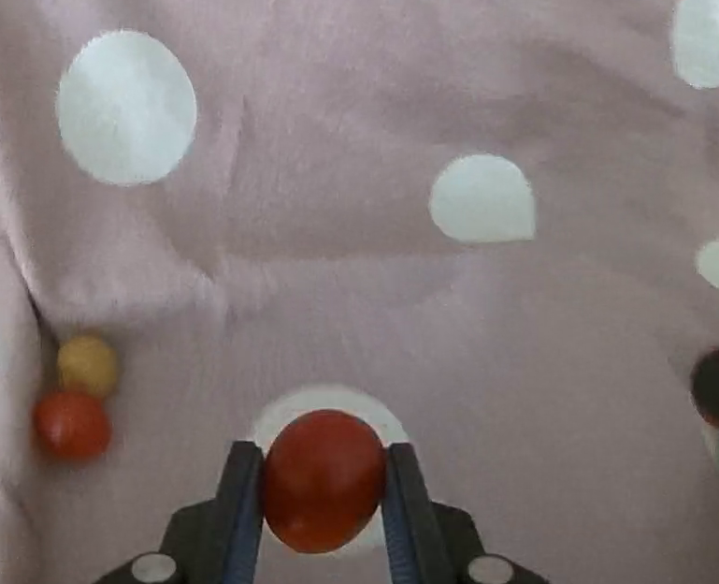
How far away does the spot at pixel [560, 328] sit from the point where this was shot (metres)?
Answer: About 0.264 m.
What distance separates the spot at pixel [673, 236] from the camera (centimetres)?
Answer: About 35.3 cm.
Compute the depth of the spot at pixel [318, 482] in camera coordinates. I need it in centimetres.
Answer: About 10.6 cm.
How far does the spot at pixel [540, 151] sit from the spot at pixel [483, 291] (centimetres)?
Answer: About 10.7 cm.
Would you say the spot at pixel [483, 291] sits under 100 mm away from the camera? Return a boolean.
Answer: False
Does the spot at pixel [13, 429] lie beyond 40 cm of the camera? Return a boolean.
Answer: False
